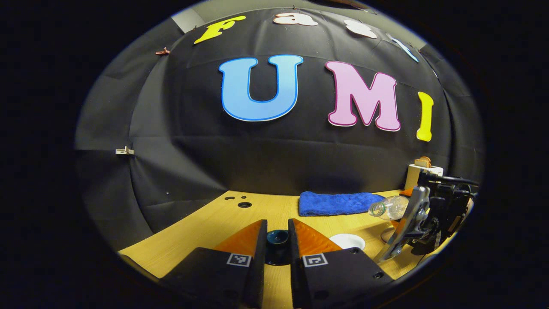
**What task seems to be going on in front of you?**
Handling small items on a table

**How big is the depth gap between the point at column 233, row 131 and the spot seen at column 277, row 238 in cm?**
37.5 centimetres

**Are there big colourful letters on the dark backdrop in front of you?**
Yes, there are large colourful letters on the dark backdrop.

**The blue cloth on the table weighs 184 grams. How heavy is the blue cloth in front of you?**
184 grams

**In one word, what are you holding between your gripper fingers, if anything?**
Nothing

